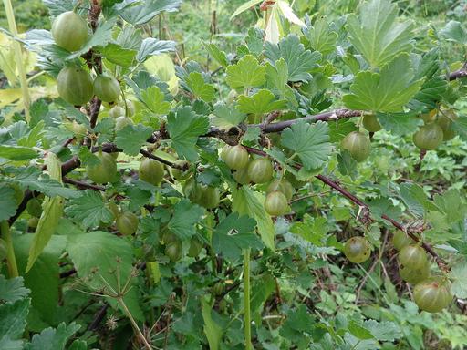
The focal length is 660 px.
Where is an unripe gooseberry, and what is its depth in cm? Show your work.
Position in the image: (69, 31)
Edges: (63, 13), (76, 50)
Size in pixels = √((76 - 63)² + (50 - 13)²) = 39 px
True size ≈ 1.7 cm
Depth = focal length · true size / size in pixels = 660 · 1.7 / 39 = 28.8 cm
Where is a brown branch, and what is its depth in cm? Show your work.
Position in the image: (366, 206)
Edges: (243, 146), (448, 268)
Size in pixels = √((448 - 243)² + (268 - 146)²) = 239 px
True size ≈ 12.2 cm
Depth = focal length · true size / size in pixels = 660 · 12.2 / 239 = 33.7 cm
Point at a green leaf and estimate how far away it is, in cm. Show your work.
Position in the image: (47, 213)
Edges: (28, 271), (57, 157)
Size in pixels = √((57 - 28)² + (271 - 157)²) = 118 px
True size ≈ 5.8 cm
Depth = focal length · true size / size in pixels = 660 · 5.8 / 118 = 32.4 cm
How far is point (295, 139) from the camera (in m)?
0.325
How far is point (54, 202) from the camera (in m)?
0.329
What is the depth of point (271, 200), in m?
0.329
